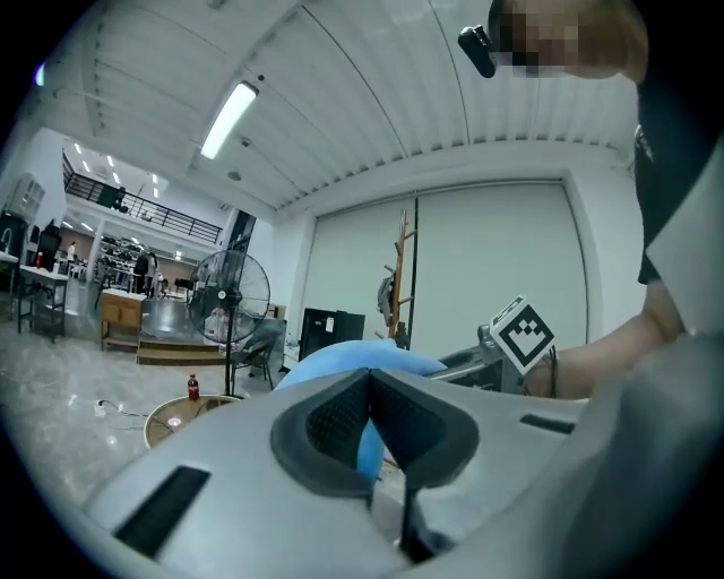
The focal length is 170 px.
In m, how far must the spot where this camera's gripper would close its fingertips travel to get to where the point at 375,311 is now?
1.827

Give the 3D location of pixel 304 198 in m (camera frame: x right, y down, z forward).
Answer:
(-1.045, -1.512, 2.690)

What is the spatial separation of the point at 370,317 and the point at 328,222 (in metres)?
1.708

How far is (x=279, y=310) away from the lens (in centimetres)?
246.7

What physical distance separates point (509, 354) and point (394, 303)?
0.756 metres

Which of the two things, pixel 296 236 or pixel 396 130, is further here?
pixel 296 236

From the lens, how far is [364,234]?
221.6cm

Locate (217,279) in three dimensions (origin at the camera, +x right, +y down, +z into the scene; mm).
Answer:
(-1195, -44, 1134)

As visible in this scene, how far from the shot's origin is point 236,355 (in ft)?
5.066

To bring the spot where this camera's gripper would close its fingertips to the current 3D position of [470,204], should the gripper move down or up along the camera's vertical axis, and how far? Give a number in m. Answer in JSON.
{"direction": "up", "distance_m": 0.931}

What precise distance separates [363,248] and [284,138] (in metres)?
1.674

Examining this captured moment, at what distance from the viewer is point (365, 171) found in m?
2.052

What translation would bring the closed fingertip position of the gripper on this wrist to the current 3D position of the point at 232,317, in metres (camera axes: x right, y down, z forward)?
(-1.135, 0.218, 1.117)

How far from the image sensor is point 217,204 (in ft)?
15.650

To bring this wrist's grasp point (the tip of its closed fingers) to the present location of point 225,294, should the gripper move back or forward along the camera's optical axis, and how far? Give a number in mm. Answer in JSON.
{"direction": "forward", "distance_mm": 1051}

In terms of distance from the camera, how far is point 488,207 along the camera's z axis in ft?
4.797

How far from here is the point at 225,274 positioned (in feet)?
3.839

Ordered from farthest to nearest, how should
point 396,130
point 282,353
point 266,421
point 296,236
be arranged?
point 296,236 > point 282,353 > point 396,130 > point 266,421

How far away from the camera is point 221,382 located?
4.831 ft

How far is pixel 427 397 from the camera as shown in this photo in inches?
2.71

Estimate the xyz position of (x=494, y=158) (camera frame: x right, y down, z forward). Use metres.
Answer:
(1.328, -1.298, 1.251)

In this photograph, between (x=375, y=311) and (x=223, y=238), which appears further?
(x=223, y=238)

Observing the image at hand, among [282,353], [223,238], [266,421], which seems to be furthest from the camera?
[223,238]

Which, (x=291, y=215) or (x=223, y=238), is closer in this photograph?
(x=291, y=215)

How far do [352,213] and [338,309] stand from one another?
1.418 metres

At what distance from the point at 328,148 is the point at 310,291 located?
196.0cm

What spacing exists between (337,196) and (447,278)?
1.866 meters
